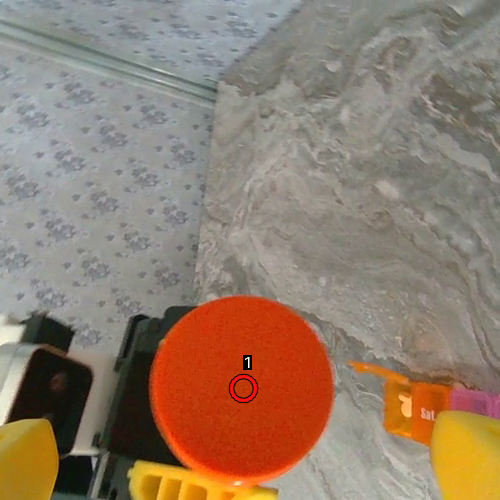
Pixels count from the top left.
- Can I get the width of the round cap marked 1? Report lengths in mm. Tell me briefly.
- The width of the round cap marked 1 is 49 millimetres.
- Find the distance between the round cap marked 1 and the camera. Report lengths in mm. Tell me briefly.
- The camera is separated from the round cap marked 1 by 116 millimetres.
